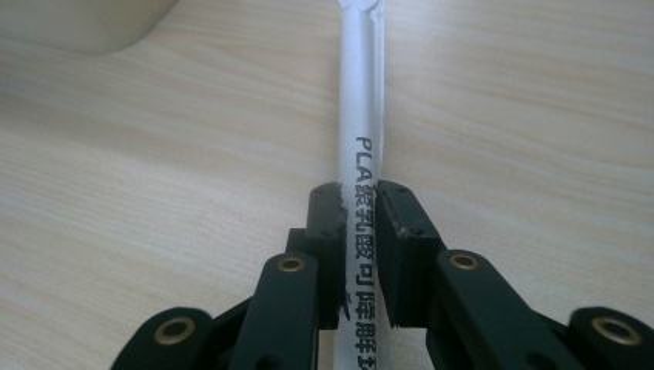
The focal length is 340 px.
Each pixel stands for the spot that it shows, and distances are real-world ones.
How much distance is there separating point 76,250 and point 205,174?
0.057m

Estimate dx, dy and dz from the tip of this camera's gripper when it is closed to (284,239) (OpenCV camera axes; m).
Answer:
(-0.025, 0.015, 0.018)

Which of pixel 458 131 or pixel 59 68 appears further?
pixel 59 68

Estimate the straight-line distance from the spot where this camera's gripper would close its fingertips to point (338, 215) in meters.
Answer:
0.027

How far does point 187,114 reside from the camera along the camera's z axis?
0.162 m

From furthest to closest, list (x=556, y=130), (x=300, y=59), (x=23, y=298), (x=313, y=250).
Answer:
(x=300, y=59)
(x=556, y=130)
(x=23, y=298)
(x=313, y=250)

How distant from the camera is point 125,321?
0.118 m

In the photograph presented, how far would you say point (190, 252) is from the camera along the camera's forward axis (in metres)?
0.129

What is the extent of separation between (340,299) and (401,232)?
0.023 metres

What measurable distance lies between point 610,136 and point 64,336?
0.231 metres

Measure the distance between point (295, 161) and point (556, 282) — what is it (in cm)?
10.9

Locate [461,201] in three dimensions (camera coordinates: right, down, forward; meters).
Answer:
(0.054, 0.007, 0.134)

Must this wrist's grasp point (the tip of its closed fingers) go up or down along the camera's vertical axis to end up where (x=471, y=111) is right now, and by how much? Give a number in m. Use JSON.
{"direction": "up", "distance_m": 0.040}

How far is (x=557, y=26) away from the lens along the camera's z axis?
0.588 ft

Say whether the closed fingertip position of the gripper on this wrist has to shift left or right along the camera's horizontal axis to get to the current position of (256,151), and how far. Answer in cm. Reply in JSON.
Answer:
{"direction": "left", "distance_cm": 4.0}

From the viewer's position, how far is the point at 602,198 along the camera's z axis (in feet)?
0.435

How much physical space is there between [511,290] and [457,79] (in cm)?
13.0

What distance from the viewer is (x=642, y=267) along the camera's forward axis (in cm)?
12.0

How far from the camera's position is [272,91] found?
16.6 cm

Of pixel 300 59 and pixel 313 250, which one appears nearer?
pixel 313 250

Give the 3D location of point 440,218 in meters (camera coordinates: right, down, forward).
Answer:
(0.045, 0.013, 0.131)

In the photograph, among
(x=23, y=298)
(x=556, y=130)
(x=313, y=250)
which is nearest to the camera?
(x=313, y=250)

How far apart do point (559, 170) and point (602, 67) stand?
7.0cm

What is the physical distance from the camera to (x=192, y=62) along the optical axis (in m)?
0.178

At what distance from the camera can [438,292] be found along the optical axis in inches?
2.64

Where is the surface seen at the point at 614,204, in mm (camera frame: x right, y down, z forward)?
(114, 8, 131)

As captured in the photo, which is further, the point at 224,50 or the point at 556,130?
the point at 224,50
